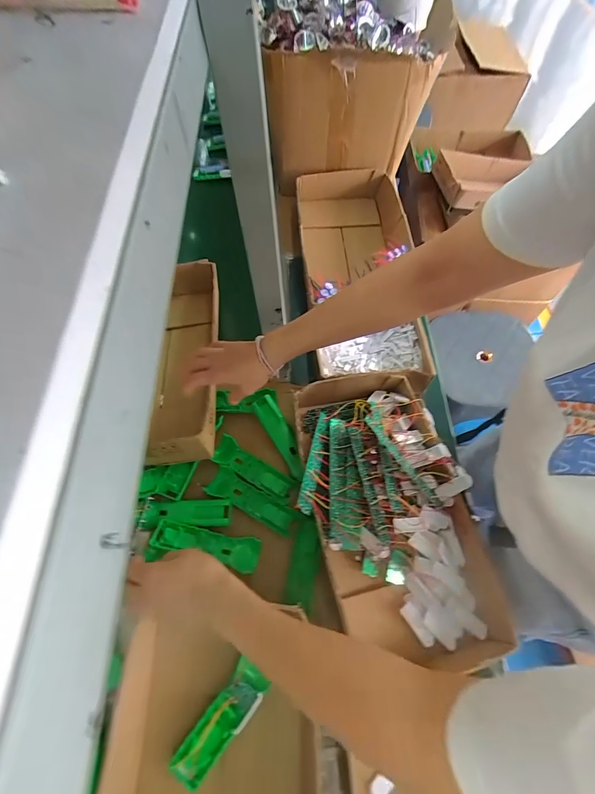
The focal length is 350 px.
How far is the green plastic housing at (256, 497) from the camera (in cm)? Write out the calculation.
Edges: (212, 478), (293, 522)
True span ≈ 15.1 cm
Span in the image = √((293 − 212)² + (522 − 478)²) = 92 px
Distance = focal length × true span ÷ span in the image = 350 × 15.1 ÷ 92 = 57.4 cm
